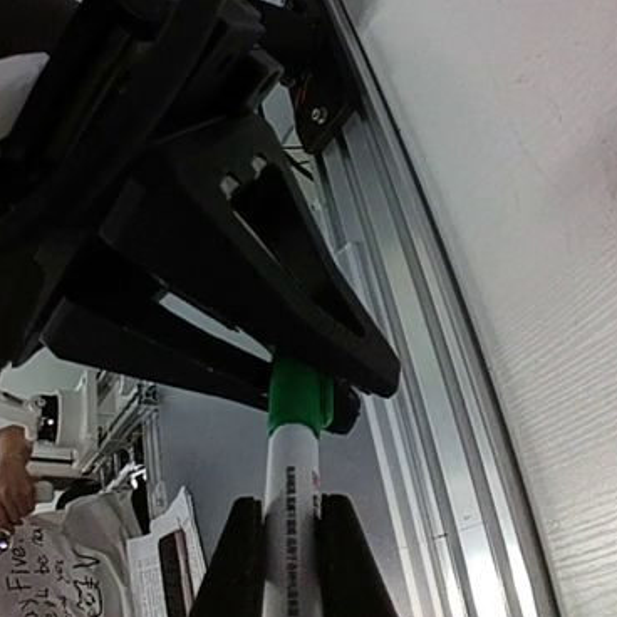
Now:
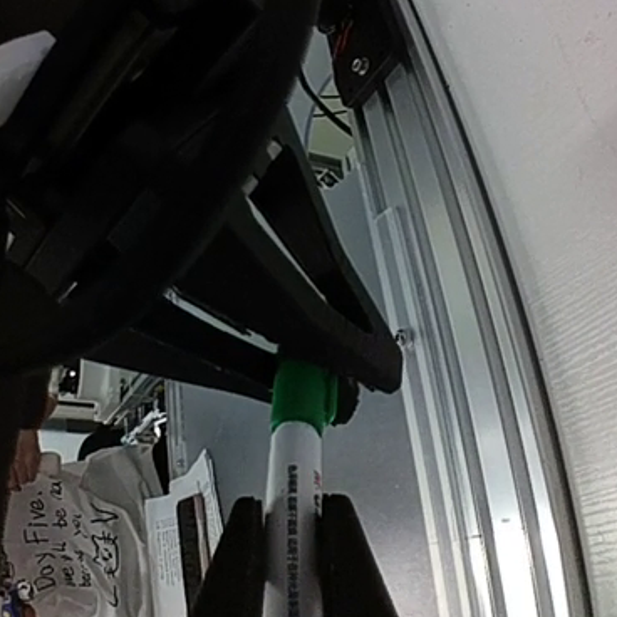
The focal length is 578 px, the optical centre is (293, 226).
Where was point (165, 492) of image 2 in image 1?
[145, 532]
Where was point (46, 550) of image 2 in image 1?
[29, 597]
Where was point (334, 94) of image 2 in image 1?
[297, 145]
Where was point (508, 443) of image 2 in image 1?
[465, 447]
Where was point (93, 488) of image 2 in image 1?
[74, 534]
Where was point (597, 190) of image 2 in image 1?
[532, 213]
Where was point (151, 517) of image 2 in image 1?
[133, 556]
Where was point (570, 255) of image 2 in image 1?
[511, 273]
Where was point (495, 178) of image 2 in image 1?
[442, 210]
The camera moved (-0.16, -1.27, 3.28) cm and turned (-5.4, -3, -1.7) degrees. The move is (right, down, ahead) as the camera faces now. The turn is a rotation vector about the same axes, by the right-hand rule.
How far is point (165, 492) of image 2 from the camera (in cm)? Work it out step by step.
In image 1: (145, 532)
Lens distortion: too large to triangulate
Depth by eye: about 87.1 cm
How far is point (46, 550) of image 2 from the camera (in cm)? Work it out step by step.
In image 1: (29, 597)
Lens distortion: too large to triangulate
Depth by eye: about 83.4 cm
